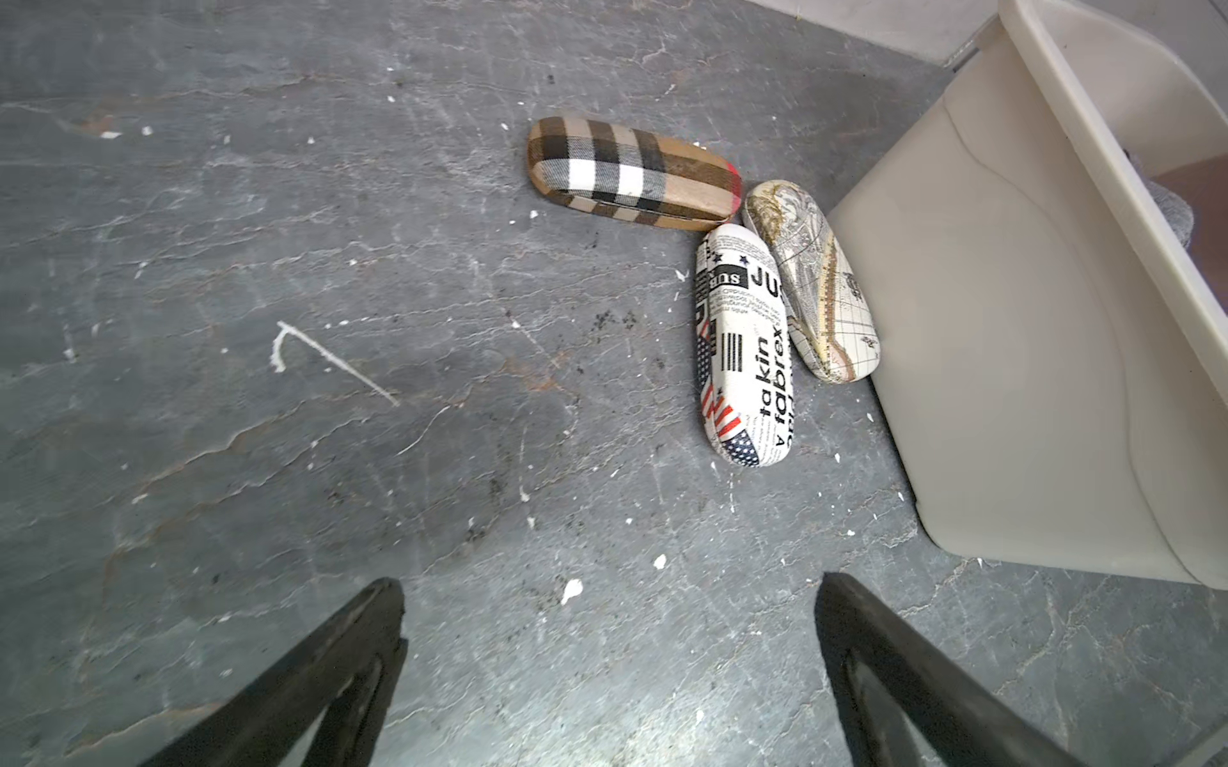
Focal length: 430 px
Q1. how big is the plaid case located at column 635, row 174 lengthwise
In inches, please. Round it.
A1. around 6 inches

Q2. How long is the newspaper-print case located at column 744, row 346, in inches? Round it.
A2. around 6 inches

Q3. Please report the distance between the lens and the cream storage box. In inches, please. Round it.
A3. around 10 inches

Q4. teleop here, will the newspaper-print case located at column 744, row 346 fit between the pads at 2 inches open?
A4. no

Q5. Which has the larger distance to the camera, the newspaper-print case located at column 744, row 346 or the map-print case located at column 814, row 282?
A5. the map-print case

